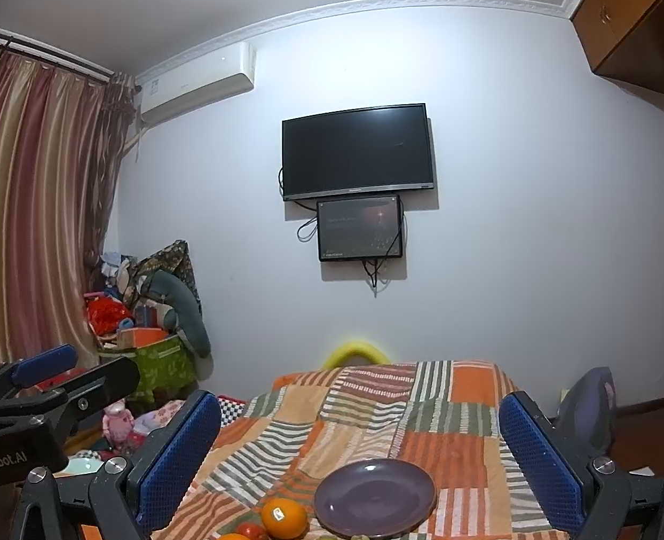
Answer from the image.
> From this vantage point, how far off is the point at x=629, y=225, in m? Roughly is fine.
~1.21 meters
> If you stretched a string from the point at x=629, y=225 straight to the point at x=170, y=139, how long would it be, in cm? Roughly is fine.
~276 centimeters
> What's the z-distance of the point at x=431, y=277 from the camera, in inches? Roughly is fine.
~59 inches
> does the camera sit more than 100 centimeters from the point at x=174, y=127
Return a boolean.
True
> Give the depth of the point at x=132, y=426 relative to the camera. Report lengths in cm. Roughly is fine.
~95 centimeters
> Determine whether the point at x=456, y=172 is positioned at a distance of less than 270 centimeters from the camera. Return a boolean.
True
